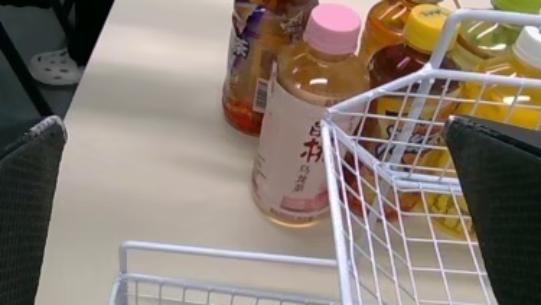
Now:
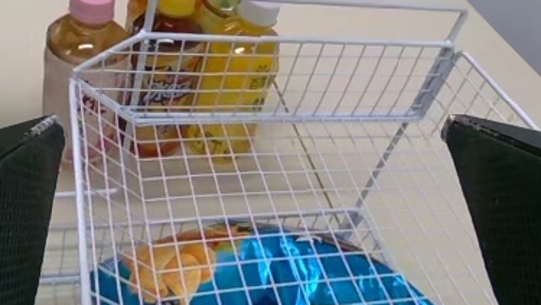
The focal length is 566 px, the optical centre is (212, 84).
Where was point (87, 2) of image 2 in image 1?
[328, 28]
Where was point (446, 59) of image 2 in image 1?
out of view
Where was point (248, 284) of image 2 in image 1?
out of view
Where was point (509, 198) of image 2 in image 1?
on the gripper
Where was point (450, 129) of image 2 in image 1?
on the gripper
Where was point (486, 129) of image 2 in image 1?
on the gripper
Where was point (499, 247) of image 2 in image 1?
on the gripper
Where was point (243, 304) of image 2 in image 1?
out of view
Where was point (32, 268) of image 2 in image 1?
on the gripper
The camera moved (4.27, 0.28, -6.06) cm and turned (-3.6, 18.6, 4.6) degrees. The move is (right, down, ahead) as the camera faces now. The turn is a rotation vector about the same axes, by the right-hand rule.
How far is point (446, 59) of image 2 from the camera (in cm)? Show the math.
Same point in image 1: out of view, so can't triangulate
Estimated depth ≈ 34.2 cm
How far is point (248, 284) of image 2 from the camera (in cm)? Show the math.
Same point in image 1: out of view, so can't triangulate
Estimated depth ≈ 30.5 cm
